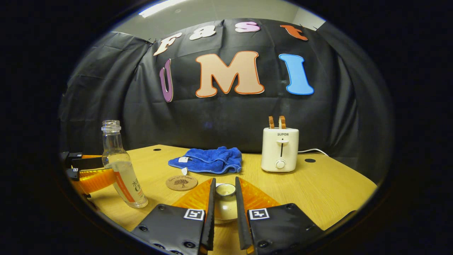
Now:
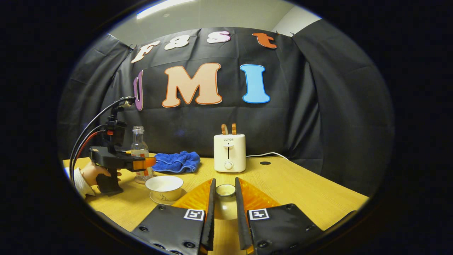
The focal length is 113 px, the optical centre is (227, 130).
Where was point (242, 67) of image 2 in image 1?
[281, 56]
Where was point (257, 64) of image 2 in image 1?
[295, 54]
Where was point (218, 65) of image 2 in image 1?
[256, 53]
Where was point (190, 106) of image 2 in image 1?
[228, 96]
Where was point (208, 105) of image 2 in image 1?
[249, 95]
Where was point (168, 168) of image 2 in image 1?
[209, 168]
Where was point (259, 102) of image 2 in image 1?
[304, 94]
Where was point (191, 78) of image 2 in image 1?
[227, 65]
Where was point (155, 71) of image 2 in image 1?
[183, 61]
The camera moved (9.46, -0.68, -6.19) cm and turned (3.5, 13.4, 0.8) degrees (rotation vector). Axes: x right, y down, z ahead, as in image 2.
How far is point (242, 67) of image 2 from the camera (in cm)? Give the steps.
Match in image 1: (281, 56)
Lens distortion: too large to triangulate
Depth by eye ≈ 66.0 cm
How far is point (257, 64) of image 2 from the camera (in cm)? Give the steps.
Match in image 1: (295, 54)
Lens distortion: too large to triangulate
Depth by eye ≈ 65.8 cm
